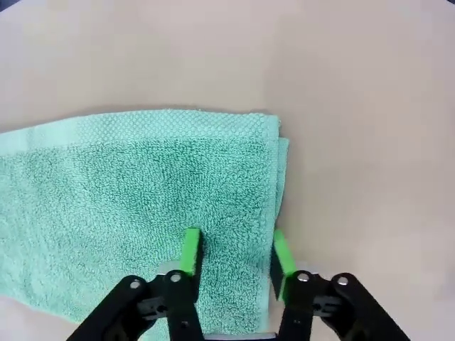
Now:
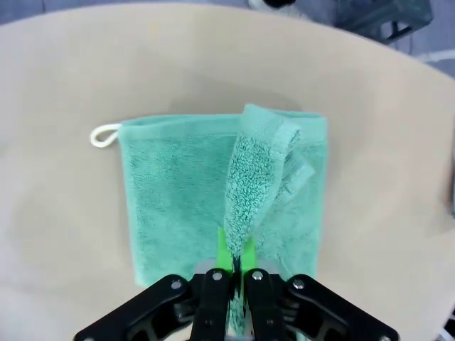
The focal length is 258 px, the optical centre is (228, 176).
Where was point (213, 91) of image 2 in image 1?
[34, 96]
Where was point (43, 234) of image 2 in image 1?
out of view
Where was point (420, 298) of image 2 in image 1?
out of view
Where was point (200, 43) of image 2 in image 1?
[25, 41]
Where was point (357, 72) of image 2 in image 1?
[247, 10]
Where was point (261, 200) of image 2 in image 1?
moved
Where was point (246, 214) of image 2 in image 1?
moved
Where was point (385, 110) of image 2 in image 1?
[324, 78]
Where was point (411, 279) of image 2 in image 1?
out of view
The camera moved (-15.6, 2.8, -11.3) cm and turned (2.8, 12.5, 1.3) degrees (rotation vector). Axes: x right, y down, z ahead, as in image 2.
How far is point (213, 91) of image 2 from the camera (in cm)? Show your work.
Same point in image 1: (34, 96)
Lens distortion: too large to triangulate
Depth ≈ 22.4 cm
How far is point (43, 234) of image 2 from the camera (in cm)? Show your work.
Same point in image 1: out of view, so can't triangulate
Depth ≈ 23.2 cm
